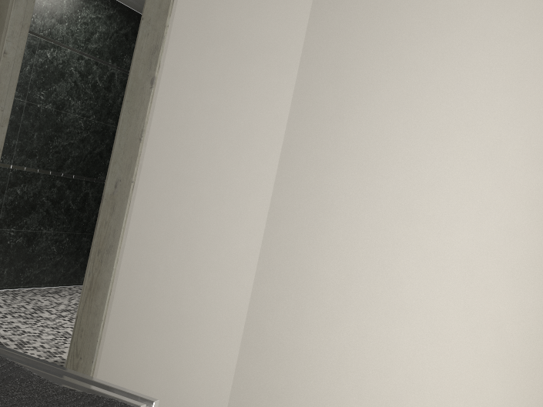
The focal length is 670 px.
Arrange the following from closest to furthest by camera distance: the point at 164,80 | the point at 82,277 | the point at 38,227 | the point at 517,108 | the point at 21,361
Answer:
the point at 21,361 → the point at 517,108 → the point at 164,80 → the point at 38,227 → the point at 82,277

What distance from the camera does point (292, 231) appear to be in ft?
10.1

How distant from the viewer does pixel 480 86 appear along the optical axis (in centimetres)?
264

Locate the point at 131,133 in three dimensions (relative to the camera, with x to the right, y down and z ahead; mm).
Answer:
(-711, -360, 3538)

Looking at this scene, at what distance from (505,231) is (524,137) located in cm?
37

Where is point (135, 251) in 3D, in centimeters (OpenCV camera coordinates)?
(-67, 24, 346)

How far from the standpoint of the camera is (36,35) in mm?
5849

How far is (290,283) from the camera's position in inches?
120

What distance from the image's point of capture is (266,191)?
10.4ft

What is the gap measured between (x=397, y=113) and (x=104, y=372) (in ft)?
6.40

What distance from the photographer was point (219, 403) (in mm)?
3202

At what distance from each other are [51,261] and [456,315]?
4.81 metres

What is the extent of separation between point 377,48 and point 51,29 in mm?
3923

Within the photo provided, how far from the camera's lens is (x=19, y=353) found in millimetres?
2446

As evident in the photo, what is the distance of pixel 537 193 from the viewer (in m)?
2.46

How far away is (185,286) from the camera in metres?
3.33

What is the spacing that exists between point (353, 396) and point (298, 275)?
582 mm

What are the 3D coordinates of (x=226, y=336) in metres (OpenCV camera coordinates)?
(-0.21, 0.63, 3.21)

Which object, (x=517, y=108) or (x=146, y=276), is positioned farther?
(x=146, y=276)

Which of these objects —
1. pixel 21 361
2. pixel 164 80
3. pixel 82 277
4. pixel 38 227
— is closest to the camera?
pixel 21 361

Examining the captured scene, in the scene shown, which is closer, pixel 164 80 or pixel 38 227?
pixel 164 80

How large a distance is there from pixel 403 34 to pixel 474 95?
0.44 metres

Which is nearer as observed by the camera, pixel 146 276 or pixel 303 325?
pixel 303 325
